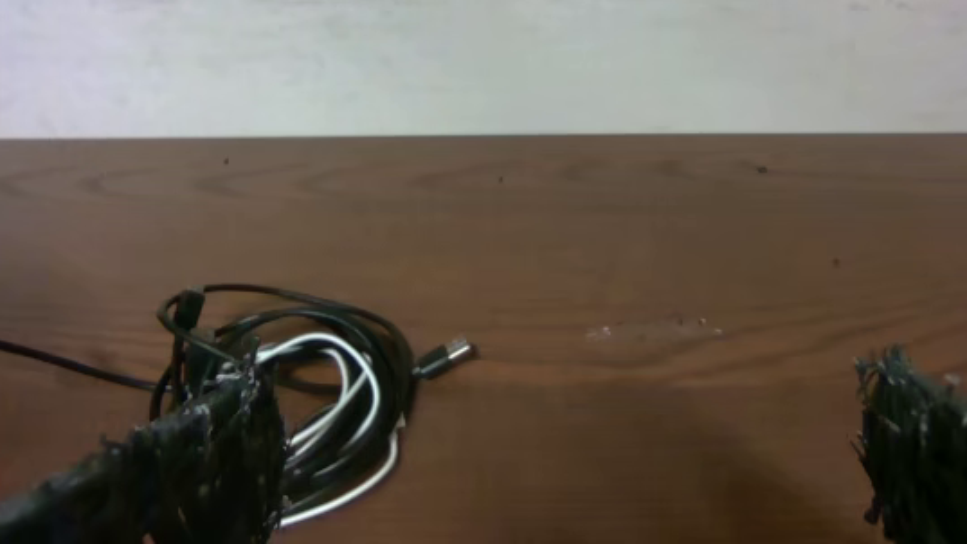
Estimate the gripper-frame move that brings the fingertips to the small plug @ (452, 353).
63mm to the left / 136mm down / 195mm forward
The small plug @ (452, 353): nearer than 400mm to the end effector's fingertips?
yes
